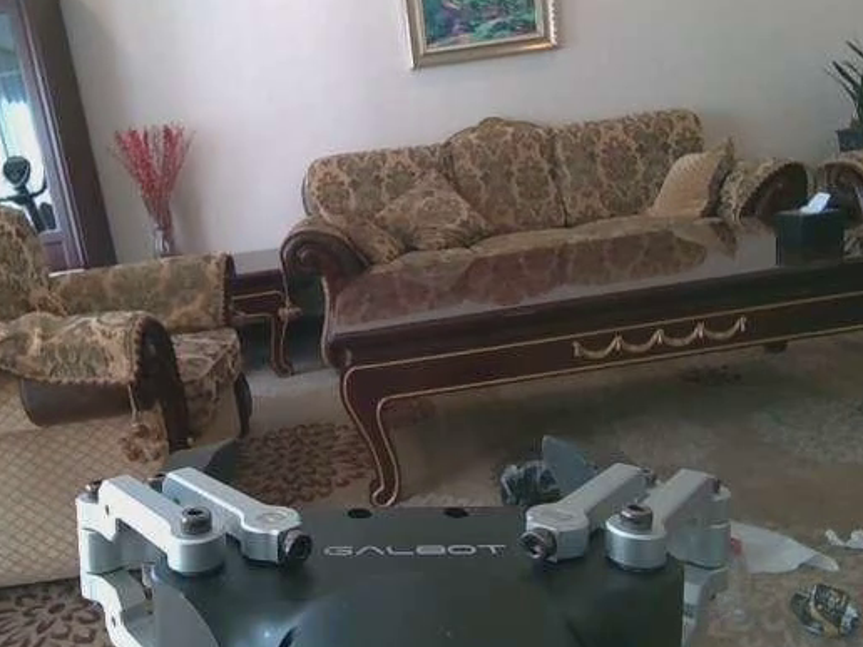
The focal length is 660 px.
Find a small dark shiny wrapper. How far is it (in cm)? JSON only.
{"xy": [823, 607], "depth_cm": 117.0}
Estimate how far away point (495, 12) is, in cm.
349.4
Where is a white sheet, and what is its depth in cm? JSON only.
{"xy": [780, 549], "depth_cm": 137.2}
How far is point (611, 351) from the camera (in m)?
1.719
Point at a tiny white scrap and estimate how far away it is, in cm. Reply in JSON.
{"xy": [845, 539], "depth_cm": 138.9}
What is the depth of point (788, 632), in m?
1.169
